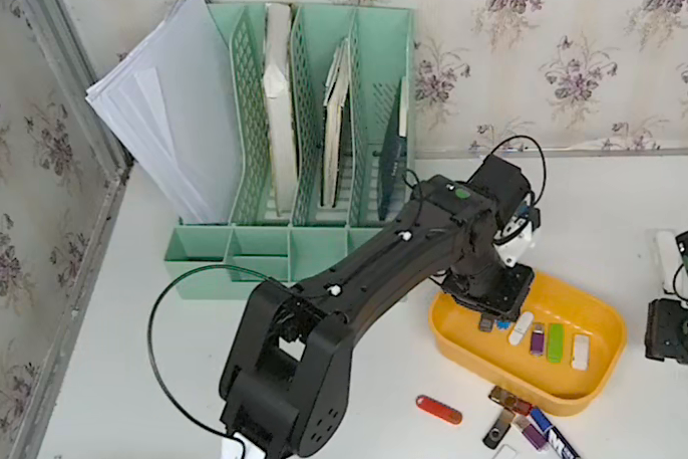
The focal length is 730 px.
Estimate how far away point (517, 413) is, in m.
0.94
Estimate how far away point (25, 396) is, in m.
1.00
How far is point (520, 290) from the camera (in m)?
0.85
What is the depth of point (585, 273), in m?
1.08
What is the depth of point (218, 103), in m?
1.07
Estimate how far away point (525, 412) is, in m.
0.94
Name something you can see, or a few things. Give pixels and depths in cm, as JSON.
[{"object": "brown usb drive", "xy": [504, 398], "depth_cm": 94.5}, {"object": "beige notebook in organizer", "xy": [337, 81], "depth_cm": 102.7}, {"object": "white paper stack", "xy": [169, 98], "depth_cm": 96.5}, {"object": "white book in organizer", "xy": [284, 161], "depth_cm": 104.4}]
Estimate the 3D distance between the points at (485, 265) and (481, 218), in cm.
10.6
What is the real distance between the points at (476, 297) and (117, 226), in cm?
61.7
